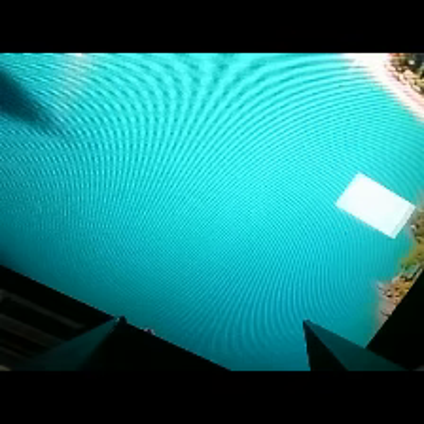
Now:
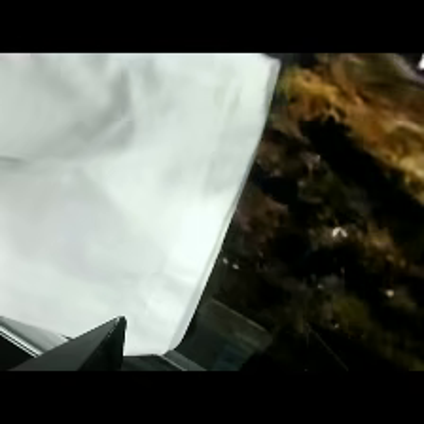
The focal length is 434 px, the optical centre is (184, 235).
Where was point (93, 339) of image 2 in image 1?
on the gripper
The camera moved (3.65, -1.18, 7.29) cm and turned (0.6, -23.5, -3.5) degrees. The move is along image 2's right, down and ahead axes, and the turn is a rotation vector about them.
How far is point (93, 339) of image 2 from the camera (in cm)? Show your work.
Match in image 1: it moves with the camera, so can't triangulate
Depth by eye: about 16.4 cm
